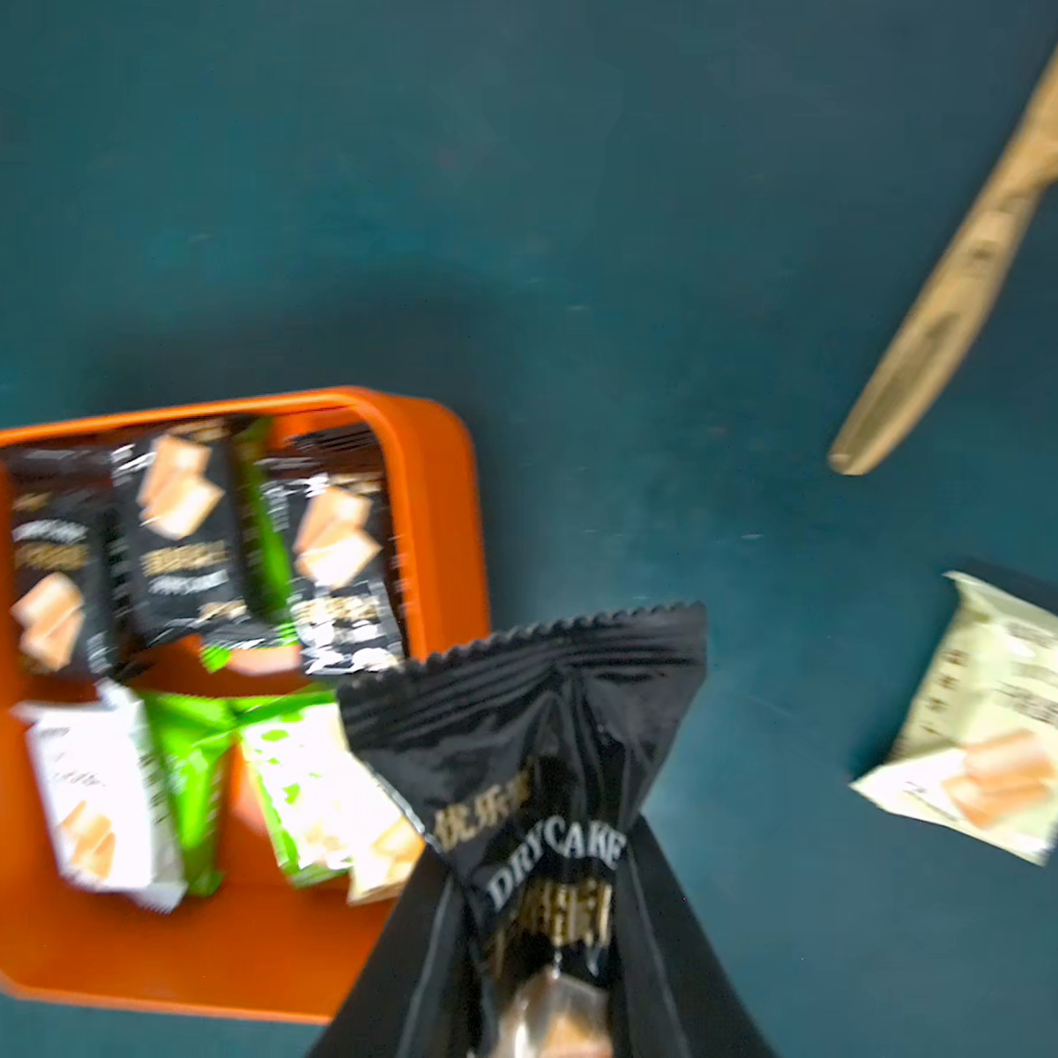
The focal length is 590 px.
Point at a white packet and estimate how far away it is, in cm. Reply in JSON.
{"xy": [89, 743], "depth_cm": 22.4}
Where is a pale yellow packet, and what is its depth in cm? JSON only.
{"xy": [1017, 703], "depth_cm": 18.2}
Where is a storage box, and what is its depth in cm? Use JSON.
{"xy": [259, 949], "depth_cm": 22.0}
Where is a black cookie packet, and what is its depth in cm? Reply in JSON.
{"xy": [65, 611], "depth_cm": 22.0}
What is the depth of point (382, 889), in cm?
21.5
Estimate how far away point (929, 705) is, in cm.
19.6
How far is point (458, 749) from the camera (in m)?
0.075
